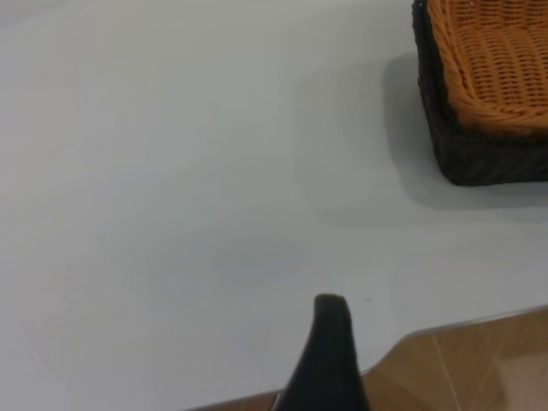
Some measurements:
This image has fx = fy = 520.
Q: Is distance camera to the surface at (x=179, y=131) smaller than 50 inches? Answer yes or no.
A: Yes.
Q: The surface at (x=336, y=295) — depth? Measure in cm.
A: 49.0 centimetres.
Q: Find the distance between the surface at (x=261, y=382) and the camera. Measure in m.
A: 0.458 metres.
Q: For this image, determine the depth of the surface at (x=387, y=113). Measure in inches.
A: 22.9 inches.
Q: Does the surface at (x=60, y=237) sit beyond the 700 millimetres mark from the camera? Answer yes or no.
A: No.
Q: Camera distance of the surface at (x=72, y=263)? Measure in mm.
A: 509 millimetres.
